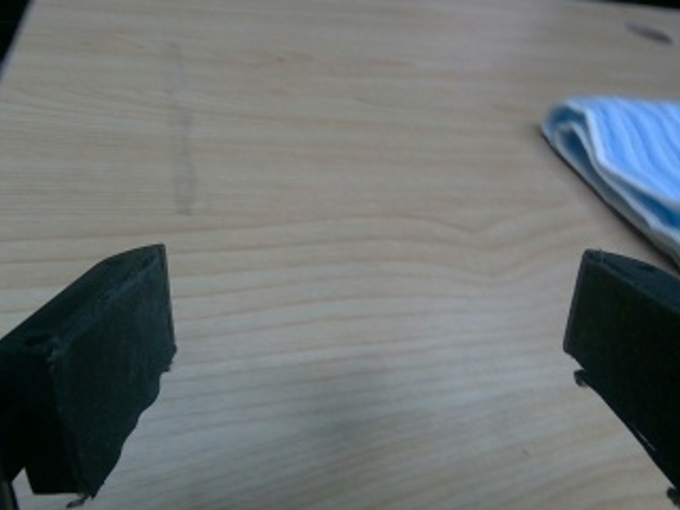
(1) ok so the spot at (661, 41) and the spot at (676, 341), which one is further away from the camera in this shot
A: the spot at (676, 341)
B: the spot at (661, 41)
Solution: B: the spot at (661, 41)
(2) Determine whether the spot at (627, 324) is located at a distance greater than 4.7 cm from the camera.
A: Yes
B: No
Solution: A: Yes
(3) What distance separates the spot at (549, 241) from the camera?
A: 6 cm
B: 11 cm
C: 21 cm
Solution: C: 21 cm
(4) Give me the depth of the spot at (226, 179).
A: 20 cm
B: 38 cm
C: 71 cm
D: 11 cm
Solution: A: 20 cm
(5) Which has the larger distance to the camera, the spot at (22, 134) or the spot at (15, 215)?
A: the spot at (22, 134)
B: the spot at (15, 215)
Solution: A: the spot at (22, 134)
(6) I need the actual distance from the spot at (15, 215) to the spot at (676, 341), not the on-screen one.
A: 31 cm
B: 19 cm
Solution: B: 19 cm
